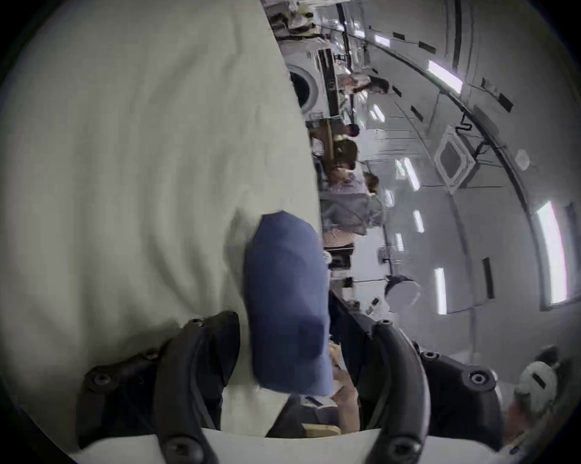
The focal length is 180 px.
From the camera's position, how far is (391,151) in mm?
5926

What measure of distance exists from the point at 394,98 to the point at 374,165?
11.441 feet

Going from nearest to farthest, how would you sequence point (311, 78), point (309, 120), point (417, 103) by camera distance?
point (311, 78) → point (309, 120) → point (417, 103)

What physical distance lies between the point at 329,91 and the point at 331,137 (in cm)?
54.5

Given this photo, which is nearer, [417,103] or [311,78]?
[311,78]

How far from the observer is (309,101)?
1.089 meters

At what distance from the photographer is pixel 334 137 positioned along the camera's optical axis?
1.511 metres

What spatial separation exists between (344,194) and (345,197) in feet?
0.086

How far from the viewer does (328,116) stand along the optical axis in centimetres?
120.0

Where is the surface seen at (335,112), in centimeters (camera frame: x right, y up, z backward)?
(35.6, 93.7, -117.3)

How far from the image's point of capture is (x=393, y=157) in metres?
6.101

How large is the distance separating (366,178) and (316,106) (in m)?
0.961

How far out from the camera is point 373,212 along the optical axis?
57.26 inches

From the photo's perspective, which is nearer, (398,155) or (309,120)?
(309,120)

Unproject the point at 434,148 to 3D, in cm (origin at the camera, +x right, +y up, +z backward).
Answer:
(514.8, 300.2, -456.9)

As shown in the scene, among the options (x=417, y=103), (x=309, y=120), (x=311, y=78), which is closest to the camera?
(x=311, y=78)

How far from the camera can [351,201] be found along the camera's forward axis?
1.485 m

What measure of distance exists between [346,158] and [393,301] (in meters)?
2.995

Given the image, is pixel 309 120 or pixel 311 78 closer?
pixel 311 78

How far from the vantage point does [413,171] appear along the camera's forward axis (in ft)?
15.521

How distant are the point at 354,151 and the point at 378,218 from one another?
0.668m

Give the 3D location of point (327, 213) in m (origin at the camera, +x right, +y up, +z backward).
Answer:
(0.340, 0.168, -1.620)

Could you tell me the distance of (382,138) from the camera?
558.3cm
